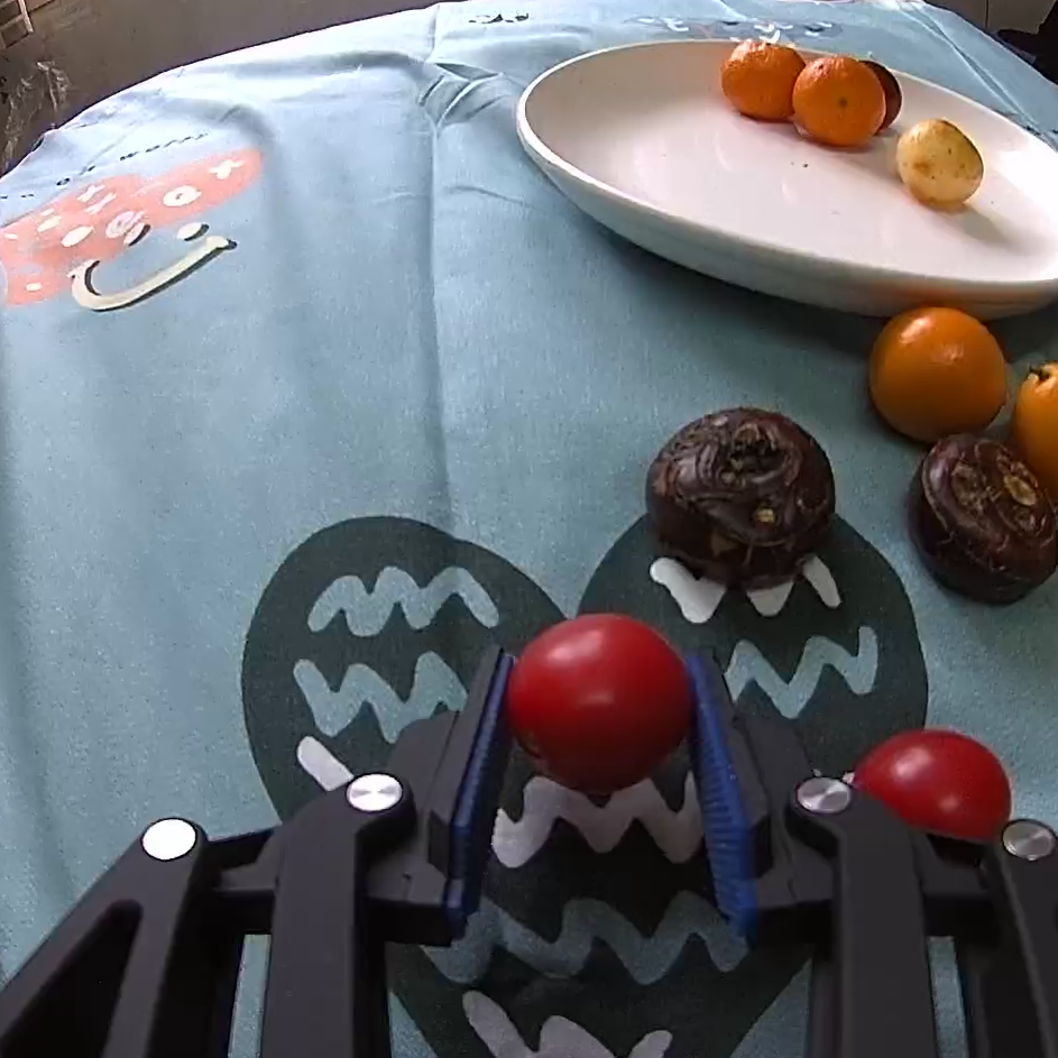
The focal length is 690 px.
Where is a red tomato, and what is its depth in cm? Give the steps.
Position in the image: (598, 690)
Endpoints: (534, 758), (665, 639)
Apparent size = √((665 − 534)² + (758 − 639)²) = 177 px
True size ≈ 2.8 cm
Depth = focal length × true size / apparent size = 690 × 2.8 / 177 = 10.9 cm
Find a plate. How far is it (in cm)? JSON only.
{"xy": [636, 134], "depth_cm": 28.2}
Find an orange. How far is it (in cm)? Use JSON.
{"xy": [935, 361], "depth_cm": 15.9}
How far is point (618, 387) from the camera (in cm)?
18.5
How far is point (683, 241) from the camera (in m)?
0.187
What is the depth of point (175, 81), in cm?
44.5
